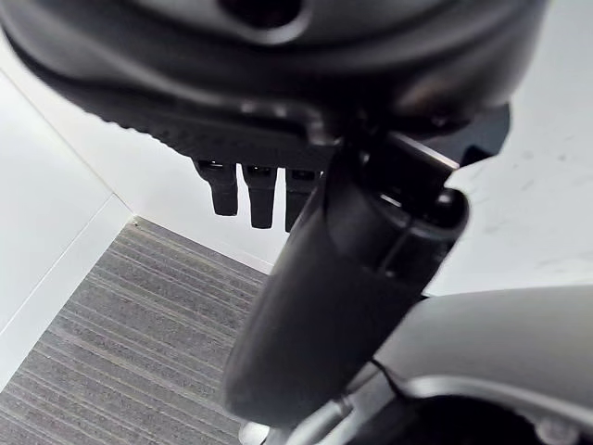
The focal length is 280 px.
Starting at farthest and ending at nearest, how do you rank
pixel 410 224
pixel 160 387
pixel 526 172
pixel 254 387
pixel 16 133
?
pixel 160 387 → pixel 16 133 → pixel 526 172 → pixel 254 387 → pixel 410 224

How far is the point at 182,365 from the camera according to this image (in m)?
0.527

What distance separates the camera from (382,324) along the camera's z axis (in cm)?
5.2

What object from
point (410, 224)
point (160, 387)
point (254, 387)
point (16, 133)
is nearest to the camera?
point (410, 224)

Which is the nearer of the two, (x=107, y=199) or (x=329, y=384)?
(x=329, y=384)

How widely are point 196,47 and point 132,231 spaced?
677 mm

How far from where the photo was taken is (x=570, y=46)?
4.43 inches

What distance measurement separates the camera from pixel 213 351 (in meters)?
0.542

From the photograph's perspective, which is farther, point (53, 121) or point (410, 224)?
point (53, 121)

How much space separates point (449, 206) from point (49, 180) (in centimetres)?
57.1

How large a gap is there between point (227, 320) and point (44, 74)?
0.569 meters

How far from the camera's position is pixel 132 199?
54.0 cm

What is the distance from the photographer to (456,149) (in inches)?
1.95

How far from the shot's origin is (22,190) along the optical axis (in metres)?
0.398

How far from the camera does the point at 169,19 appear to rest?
0.036 metres

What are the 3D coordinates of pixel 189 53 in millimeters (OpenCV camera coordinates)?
(-17, -25, 39)

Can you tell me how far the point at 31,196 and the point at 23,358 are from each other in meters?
0.305

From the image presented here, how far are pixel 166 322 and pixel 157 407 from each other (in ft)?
0.476

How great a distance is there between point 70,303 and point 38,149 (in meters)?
0.301

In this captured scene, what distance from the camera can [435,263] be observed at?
0.047 m

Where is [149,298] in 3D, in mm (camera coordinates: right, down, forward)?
(-317, 130, 559)

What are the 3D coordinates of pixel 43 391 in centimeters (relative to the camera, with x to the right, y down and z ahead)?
(-46.4, 27.6, 48.1)

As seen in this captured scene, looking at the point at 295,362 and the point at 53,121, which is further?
the point at 53,121
